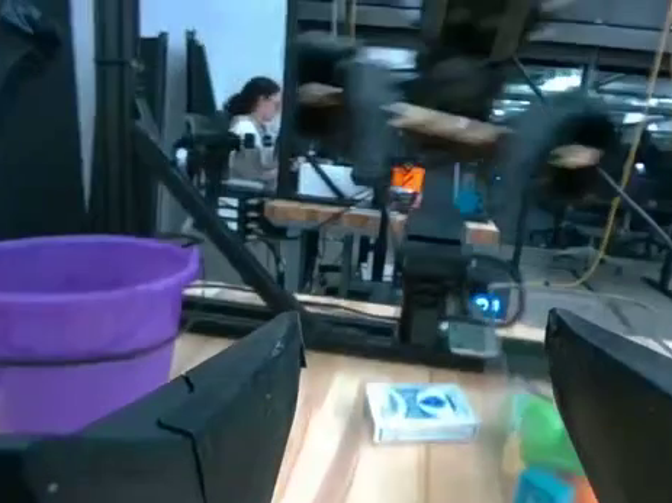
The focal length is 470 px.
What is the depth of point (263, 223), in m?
1.661
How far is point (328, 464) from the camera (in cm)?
35.8
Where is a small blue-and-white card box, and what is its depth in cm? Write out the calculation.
Position in the image: (421, 412)
Opposite edges: (369, 413), (473, 413)
Size in pixels = 473 − 369 = 104 px
Actual size ≈ 9.4 cm
Depth = focal length × actual size ÷ size in pixels = 470 × 9.4 ÷ 104 = 42.5 cm
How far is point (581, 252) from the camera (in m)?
4.312
